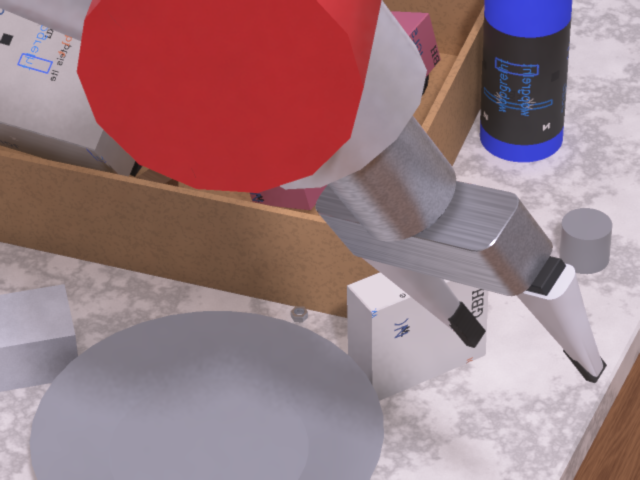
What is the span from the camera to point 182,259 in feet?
4.452

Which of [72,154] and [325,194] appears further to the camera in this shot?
[72,154]

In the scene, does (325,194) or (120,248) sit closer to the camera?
(325,194)

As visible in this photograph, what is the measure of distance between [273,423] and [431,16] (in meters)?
0.404

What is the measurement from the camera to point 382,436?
1.230 metres

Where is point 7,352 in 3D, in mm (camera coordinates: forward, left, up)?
(1276, 189, -68)

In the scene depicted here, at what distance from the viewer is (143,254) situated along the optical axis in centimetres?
136.6

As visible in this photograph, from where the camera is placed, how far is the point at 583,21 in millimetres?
1591

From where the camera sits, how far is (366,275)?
1.311m

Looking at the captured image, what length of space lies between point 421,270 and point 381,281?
356mm

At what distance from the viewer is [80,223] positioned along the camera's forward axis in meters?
1.368

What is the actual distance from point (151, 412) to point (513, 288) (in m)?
0.461

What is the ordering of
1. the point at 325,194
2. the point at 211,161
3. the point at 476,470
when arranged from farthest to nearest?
the point at 476,470 > the point at 325,194 > the point at 211,161

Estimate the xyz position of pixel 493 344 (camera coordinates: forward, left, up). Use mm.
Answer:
(1319, -108, -65)

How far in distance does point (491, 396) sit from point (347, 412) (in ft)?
0.304

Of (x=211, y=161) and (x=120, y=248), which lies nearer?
(x=211, y=161)

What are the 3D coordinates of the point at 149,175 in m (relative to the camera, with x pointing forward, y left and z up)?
(1.420, 0.115, 0.043)

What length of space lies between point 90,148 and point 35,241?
0.107 meters

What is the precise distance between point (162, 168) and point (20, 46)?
1.914ft

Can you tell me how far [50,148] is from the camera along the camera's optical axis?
53.26 inches

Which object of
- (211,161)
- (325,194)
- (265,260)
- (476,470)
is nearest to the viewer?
(211,161)

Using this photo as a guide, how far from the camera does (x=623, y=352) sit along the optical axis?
4.303ft

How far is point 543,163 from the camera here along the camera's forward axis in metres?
1.459
